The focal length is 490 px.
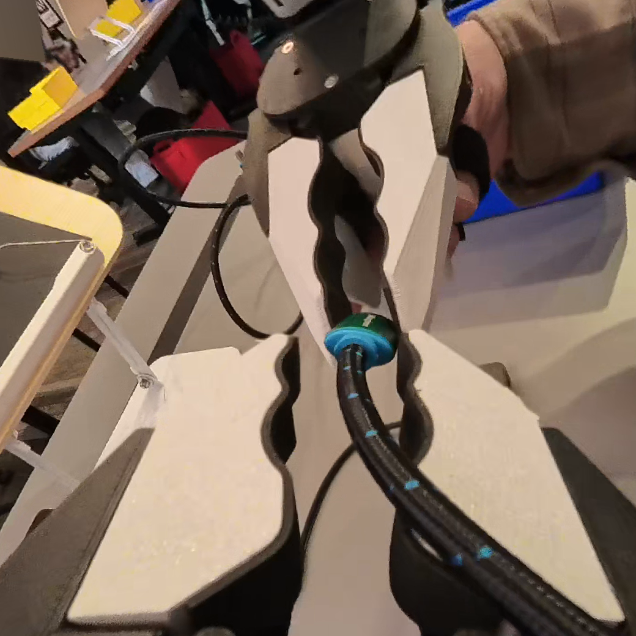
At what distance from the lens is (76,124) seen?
2478mm

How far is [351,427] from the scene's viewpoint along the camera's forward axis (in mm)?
102

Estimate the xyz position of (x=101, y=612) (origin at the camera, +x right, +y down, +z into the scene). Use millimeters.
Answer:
(-27, 38, 60)

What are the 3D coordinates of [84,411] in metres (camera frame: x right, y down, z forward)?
(-0.304, 0.132, 0.660)

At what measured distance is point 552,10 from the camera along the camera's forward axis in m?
0.23

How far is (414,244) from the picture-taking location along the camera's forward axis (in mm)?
151

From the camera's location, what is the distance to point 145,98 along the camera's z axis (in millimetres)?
3279

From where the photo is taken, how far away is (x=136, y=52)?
2425 millimetres

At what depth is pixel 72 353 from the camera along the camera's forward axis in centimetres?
261.9

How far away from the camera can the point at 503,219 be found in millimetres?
453

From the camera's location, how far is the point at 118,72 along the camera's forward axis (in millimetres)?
2331
